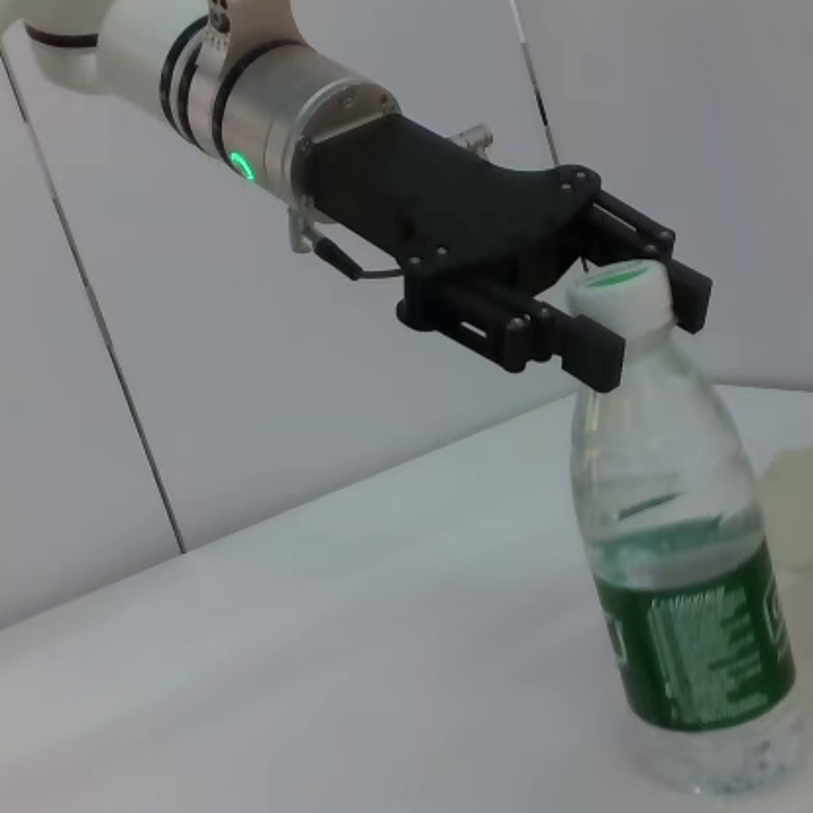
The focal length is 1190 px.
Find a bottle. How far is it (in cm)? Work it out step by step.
Location: (666, 505)
Endpoints: (615, 266), (730, 795)
Span in the image = √((730 − 615)² + (795 − 266)²) = 541 px
Real span ≈ 18.1 cm
Depth = focal length × real span / span in the image = 1190 × 18.1 / 541 = 39.8 cm
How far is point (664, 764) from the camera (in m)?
0.42
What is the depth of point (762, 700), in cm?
39.1
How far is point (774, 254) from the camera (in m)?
0.84
